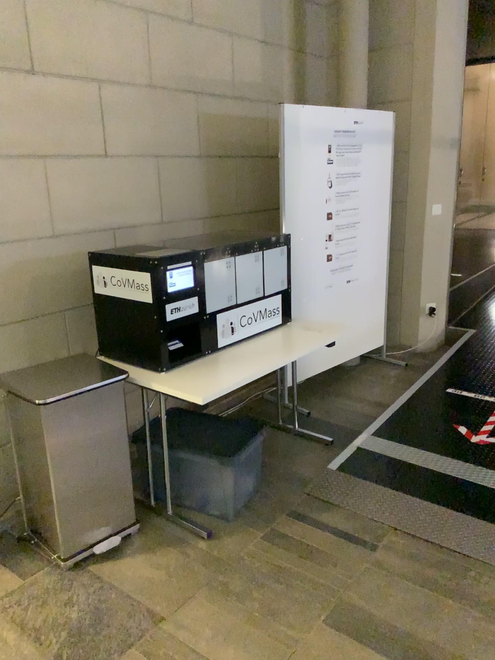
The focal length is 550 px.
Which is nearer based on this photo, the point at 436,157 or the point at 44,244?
the point at 44,244

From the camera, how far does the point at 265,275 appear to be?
2.96 meters

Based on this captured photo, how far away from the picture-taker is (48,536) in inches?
95.0

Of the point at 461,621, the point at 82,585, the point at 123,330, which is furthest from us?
the point at 123,330

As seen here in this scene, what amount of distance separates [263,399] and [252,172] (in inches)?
67.1

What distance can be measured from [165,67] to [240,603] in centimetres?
289

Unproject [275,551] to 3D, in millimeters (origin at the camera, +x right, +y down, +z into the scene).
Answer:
(124, 965, 2314)

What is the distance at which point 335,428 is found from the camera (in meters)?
3.39

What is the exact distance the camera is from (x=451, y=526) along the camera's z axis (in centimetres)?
242

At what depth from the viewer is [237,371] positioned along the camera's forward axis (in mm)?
2420

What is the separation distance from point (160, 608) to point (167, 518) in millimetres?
577

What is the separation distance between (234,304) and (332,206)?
1.35 meters

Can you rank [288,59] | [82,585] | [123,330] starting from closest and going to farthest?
[82,585] < [123,330] < [288,59]

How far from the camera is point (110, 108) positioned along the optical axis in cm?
302

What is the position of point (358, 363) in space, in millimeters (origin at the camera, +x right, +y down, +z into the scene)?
(903, 329, 4426)

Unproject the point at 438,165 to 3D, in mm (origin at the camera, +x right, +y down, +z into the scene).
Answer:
(1518, -1248, 4344)

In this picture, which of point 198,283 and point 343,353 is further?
point 343,353

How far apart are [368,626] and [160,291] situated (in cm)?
152

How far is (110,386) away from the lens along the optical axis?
2.28m

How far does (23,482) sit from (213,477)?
3.04ft

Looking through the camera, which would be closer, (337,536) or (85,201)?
(337,536)

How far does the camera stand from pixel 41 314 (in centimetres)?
286

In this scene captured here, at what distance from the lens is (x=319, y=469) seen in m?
2.93
